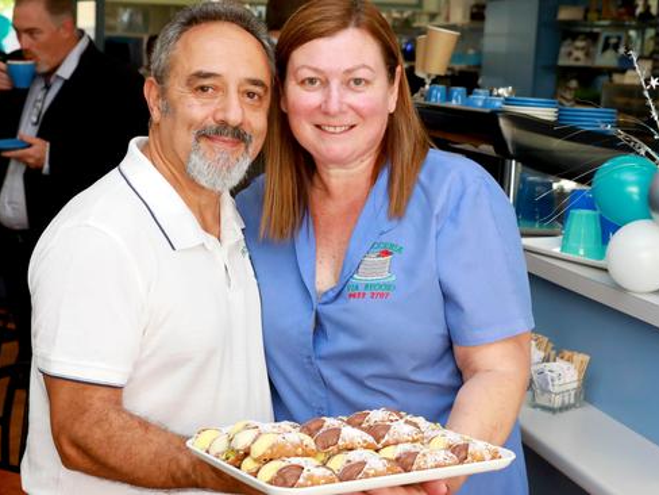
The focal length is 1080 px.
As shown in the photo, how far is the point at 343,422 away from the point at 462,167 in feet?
2.03

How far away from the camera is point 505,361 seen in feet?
6.29

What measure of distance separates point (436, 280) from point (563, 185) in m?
1.79

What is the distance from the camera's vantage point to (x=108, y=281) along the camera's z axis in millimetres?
1641

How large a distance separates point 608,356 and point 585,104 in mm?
5778

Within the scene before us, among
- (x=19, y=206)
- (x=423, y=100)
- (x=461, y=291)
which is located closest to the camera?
(x=461, y=291)

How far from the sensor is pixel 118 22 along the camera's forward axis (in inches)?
361

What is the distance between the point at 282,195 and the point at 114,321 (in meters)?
0.55

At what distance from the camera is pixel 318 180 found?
6.92ft

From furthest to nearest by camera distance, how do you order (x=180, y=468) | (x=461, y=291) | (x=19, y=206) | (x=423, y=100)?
(x=423, y=100) → (x=19, y=206) → (x=461, y=291) → (x=180, y=468)

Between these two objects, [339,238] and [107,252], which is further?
[339,238]

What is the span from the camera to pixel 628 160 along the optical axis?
2395mm

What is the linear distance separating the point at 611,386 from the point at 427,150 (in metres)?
0.76

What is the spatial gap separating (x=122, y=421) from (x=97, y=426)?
4 cm

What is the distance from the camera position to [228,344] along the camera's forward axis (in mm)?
1837

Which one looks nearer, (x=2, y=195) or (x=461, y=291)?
(x=461, y=291)

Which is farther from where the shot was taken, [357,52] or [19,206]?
[19,206]

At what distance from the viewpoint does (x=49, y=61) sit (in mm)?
4072

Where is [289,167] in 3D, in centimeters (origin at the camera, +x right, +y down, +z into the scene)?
(-8, -16, 211)

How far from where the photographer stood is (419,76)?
6.45m

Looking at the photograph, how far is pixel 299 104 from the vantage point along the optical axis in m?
1.93

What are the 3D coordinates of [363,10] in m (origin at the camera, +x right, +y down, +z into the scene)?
(0.06, -0.42, 1.93)

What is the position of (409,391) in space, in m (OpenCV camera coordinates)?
(0.15, 0.26, 1.99)
